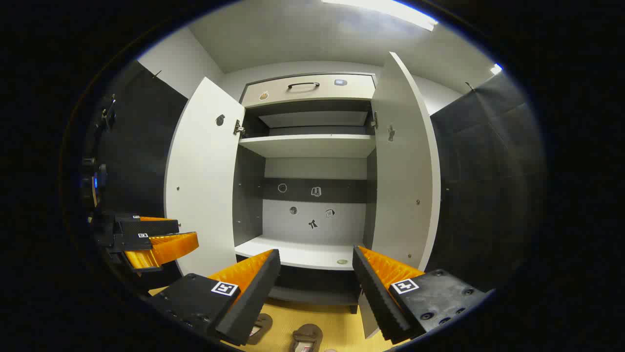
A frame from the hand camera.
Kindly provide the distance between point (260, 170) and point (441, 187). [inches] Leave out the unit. 49.0
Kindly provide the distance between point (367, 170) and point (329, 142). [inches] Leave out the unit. 10.6
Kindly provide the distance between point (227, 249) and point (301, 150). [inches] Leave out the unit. 20.4
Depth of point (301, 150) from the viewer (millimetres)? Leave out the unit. 640
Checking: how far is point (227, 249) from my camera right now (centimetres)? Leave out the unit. 41.9
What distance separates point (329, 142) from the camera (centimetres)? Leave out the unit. 52.4
